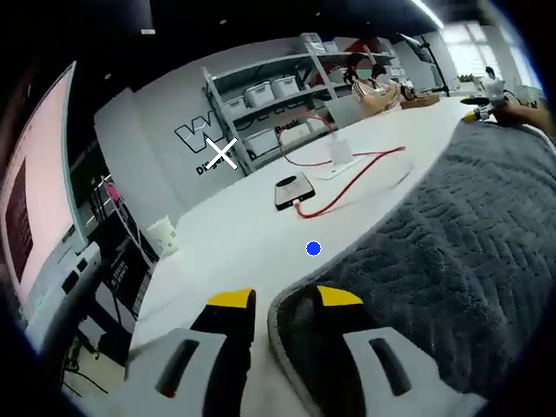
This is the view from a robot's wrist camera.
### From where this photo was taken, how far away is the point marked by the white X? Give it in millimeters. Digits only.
2347

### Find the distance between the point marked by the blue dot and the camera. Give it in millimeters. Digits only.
200

